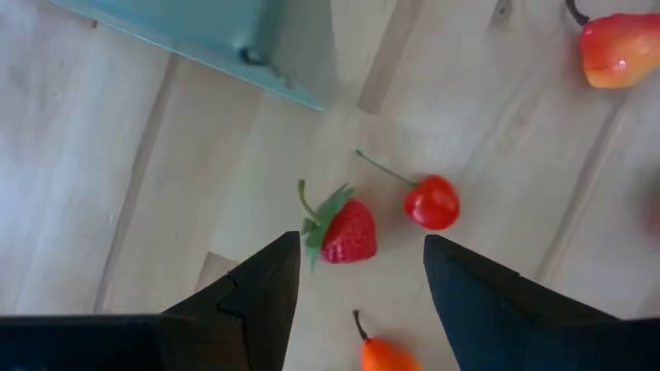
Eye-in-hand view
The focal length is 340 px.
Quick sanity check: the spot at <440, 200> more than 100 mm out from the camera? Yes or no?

Yes.

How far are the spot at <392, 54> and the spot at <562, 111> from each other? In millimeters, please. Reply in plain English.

A string stretched from the spot at <392, 54> to the spot at <562, 111> would measure 87 mm.

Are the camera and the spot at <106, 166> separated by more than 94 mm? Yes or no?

Yes.

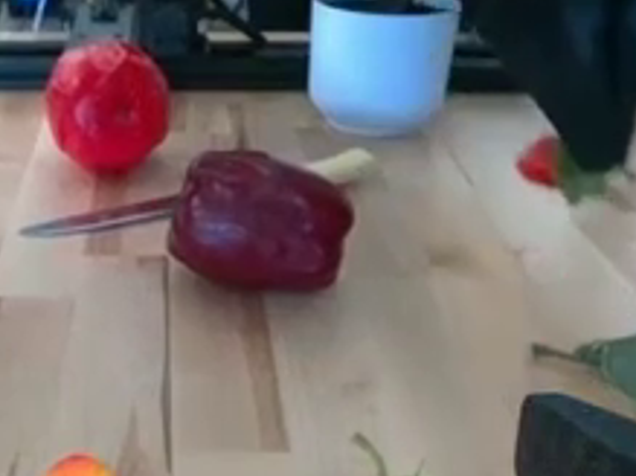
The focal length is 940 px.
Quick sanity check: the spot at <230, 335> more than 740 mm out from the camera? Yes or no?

No.

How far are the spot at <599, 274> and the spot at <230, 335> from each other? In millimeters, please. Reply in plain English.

A string stretched from the spot at <599, 274> to the spot at <230, 335> would measure 203 mm.

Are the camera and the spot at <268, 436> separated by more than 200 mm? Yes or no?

Yes.

